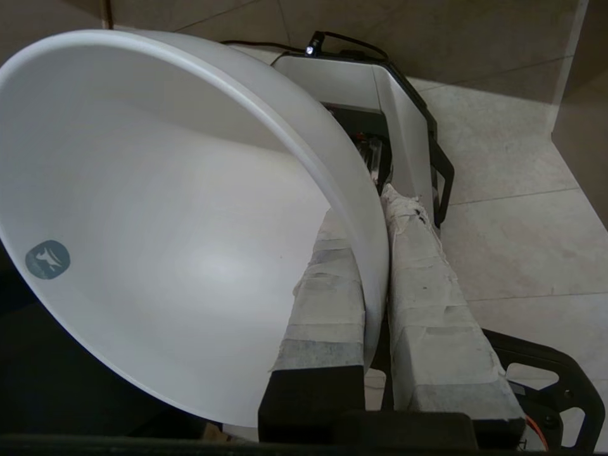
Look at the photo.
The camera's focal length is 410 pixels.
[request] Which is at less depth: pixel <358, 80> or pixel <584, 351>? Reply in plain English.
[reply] Looking at pixel <358, 80> and pixel <584, 351>, what sits nearer the lens is pixel <358, 80>.
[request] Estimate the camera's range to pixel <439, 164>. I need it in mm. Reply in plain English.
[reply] Along the camera's viewing axis, pixel <439, 164> is 918 millimetres out.
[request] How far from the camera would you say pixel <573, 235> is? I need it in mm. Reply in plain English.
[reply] Looking through the camera, pixel <573, 235> is about 1082 millimetres away.
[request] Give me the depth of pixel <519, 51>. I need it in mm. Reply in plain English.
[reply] The scene depth at pixel <519, 51> is 947 millimetres.
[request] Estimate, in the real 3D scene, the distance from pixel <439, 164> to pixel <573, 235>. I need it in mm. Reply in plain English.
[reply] Measured in 3D, the distance from pixel <439, 164> to pixel <573, 235> is 502 millimetres.
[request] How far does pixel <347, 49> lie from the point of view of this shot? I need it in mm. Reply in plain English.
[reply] The scene depth at pixel <347, 49> is 1054 millimetres.
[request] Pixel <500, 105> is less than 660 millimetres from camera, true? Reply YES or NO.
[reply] NO
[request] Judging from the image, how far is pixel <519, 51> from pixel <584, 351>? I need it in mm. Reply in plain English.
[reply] Straight-line distance, pixel <519, 51> to pixel <584, 351>: 943 millimetres.
